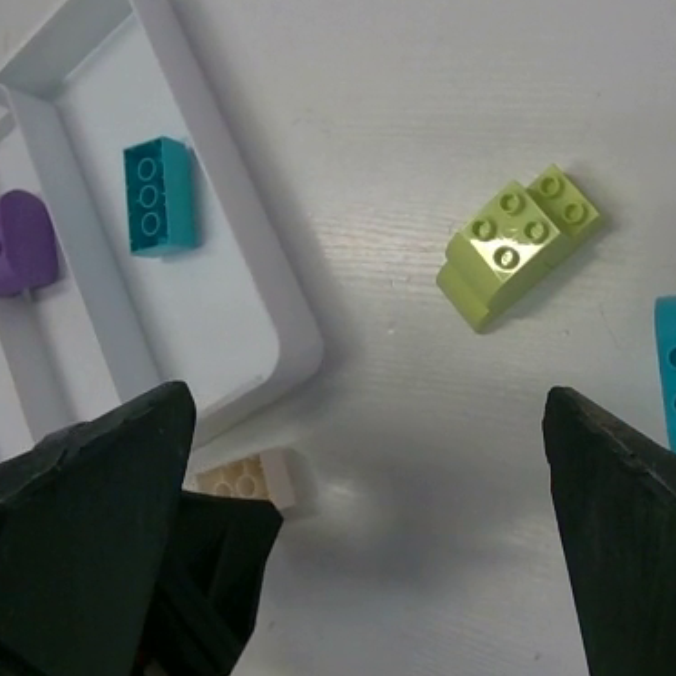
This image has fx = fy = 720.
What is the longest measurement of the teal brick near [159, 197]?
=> approx. 6.7 cm
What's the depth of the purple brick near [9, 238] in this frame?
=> approx. 43.6 cm
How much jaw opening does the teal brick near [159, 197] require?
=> approx. 3.9 cm
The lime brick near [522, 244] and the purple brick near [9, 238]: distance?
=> approx. 32.1 cm
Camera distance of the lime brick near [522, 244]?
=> approx. 29.5 cm
